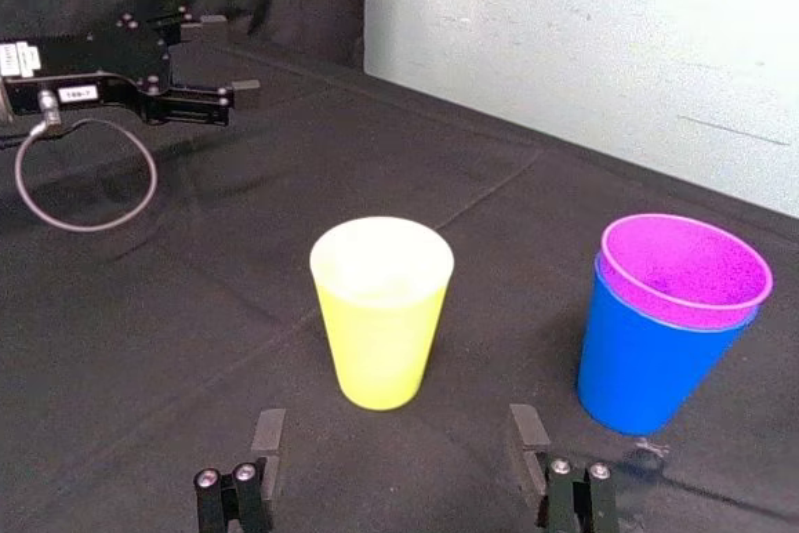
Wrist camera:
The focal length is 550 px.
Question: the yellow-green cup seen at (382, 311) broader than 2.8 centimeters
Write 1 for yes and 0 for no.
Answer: 1

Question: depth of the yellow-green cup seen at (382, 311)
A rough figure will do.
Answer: 0.22 meters

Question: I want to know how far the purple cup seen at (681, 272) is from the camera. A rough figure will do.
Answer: 0.26 meters

